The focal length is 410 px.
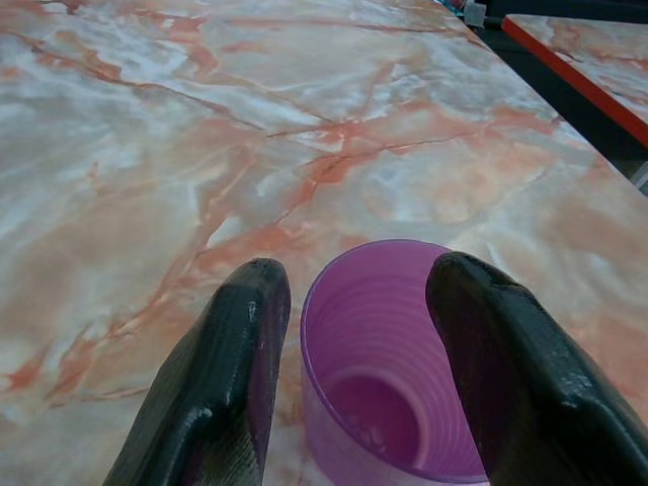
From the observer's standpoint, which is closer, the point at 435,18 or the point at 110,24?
the point at 110,24

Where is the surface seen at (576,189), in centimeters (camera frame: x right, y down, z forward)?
(19.4, -4.3, 31.7)

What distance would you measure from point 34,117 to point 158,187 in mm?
124

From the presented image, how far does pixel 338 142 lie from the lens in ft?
1.049

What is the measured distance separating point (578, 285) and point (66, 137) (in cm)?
34.9

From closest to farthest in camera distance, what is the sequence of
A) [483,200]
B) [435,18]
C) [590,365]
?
[590,365], [483,200], [435,18]

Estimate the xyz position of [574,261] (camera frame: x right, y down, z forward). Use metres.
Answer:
(0.157, 0.010, 0.259)

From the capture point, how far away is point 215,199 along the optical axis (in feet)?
0.845

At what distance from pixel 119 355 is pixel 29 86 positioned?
265mm

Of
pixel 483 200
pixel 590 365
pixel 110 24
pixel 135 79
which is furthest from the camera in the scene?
pixel 110 24

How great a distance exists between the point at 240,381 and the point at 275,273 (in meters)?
0.036

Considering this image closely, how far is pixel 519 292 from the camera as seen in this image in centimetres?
7.5

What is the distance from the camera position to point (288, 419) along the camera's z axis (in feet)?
0.547

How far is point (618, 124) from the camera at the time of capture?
47.8cm

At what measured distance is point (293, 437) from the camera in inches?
6.39

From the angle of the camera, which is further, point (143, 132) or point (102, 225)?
point (143, 132)

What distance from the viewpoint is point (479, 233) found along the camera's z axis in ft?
0.871

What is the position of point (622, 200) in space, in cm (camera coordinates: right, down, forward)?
(22.7, -3.4, 31.4)

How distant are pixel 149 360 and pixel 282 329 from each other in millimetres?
113

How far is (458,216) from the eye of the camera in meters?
0.274

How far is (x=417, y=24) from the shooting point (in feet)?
1.767

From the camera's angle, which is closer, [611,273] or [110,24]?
[611,273]

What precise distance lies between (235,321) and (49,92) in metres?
0.350
